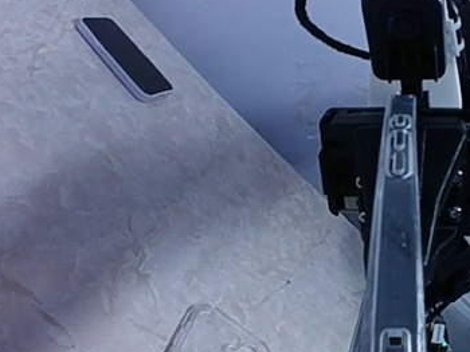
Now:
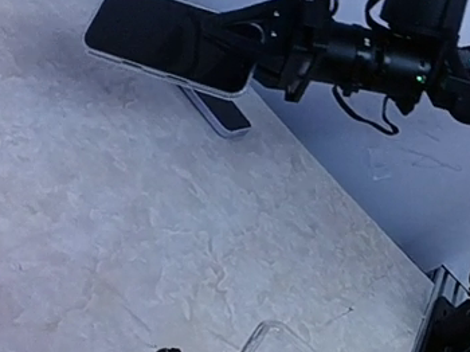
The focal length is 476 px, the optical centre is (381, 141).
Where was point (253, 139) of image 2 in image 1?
[175, 102]
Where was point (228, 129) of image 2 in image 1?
[148, 93]
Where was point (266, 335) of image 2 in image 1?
[196, 320]
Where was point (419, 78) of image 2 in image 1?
moved
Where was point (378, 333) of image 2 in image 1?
[319, 306]
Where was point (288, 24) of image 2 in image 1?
moved
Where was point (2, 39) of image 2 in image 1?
out of view
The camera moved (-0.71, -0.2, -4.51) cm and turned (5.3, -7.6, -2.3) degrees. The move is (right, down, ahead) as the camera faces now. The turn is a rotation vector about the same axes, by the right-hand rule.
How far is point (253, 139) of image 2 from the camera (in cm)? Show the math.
Same point in image 1: (175, 102)
Lens distortion: too large to triangulate
Depth by eye ~ 66.2 cm
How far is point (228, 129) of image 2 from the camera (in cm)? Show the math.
Same point in image 1: (148, 93)
Lens distortion: too large to triangulate
Depth by eye ~ 60.4 cm
